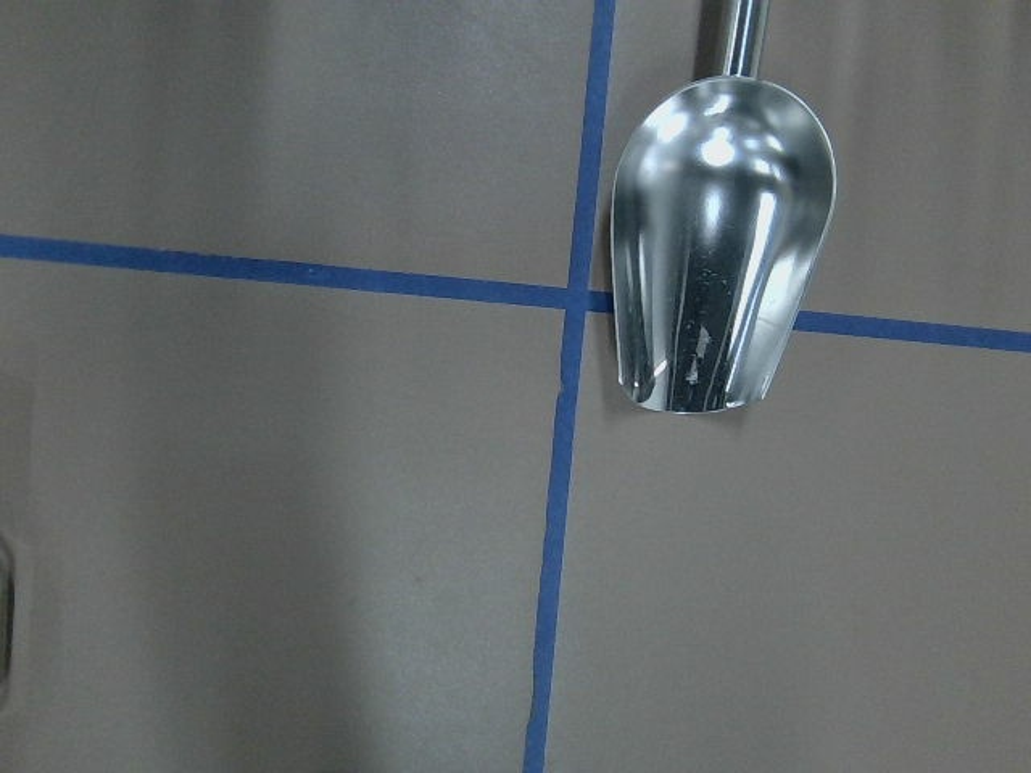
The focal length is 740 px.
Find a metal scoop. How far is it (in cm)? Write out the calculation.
Location: (717, 266)
Edge pixels: (611, 206), (833, 206)
Span in pixels = 833 - 611 = 222 px
Real span ≈ 9.5 cm
Distance = focal length × real span / span in pixels = 740 × 9.5 / 222 = 31.7 cm
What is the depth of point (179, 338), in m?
0.334
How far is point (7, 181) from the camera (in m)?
0.323
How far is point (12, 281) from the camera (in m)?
0.325
